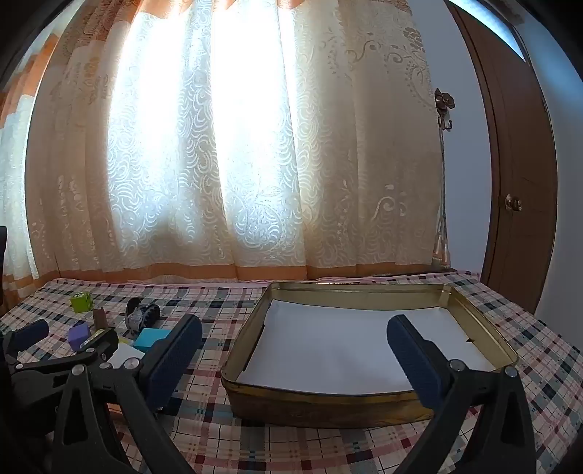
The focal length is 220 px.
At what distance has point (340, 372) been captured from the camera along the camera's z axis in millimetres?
208

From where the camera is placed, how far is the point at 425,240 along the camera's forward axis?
0.459 meters

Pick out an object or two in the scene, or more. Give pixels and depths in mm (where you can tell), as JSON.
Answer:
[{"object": "gold tin tray", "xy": [485, 321]}, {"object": "white paper liner", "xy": [328, 350], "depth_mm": 243}, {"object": "plaid-covered table", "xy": [292, 445]}]

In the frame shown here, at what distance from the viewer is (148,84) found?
0.973ft

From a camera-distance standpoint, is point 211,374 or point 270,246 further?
point 270,246

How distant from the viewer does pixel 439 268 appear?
497 mm

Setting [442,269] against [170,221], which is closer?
[170,221]

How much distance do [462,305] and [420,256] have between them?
247 millimetres

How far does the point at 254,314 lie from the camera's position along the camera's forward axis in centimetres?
26.3

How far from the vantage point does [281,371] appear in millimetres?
212

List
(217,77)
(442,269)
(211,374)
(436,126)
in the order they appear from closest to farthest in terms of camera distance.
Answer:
(211,374)
(217,77)
(436,126)
(442,269)

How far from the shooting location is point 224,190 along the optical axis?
1.313ft

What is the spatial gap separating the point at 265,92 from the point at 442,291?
1.497ft

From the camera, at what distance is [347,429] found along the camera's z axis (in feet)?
0.468

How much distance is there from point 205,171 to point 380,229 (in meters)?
0.359

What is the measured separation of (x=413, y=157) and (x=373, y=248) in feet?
0.707

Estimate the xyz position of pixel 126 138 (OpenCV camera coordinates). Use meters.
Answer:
(-0.348, -0.235, 0.325)

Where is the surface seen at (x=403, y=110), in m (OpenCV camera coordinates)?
(0.224, -0.288, 0.351)
